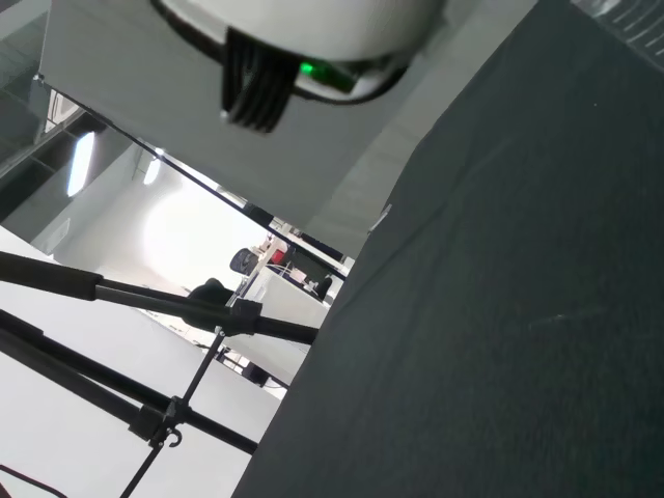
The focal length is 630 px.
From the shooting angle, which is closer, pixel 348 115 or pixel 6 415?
pixel 348 115

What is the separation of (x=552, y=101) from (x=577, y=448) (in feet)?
0.89

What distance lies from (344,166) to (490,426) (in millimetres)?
1357

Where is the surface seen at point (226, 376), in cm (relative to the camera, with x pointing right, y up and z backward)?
(-42.4, -49.6, -249.2)

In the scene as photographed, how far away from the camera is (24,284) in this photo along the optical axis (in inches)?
27.54

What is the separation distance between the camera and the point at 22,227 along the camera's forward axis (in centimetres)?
610.5

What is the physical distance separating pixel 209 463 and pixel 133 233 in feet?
15.03

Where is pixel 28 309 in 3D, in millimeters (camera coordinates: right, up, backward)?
(-1053, -206, -2201)

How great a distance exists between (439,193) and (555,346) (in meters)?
0.32

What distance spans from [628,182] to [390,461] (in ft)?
0.48

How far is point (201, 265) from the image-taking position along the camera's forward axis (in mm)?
6082

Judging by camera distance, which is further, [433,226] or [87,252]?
[87,252]

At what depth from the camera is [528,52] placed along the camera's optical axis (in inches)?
21.32

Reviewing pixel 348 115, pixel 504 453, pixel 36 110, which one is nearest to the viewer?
pixel 504 453

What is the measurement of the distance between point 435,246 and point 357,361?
0.305 feet

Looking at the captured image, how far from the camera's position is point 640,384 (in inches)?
6.26

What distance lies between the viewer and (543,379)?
202 millimetres

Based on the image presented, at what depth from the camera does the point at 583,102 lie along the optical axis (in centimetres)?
33.2

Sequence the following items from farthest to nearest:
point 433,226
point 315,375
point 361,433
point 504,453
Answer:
1. point 315,375
2. point 433,226
3. point 361,433
4. point 504,453

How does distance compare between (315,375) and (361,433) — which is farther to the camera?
(315,375)

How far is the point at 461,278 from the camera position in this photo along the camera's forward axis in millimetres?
334

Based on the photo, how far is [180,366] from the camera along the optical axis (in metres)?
2.29

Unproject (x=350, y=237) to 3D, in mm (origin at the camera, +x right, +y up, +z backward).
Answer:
(42, 36, -1730)
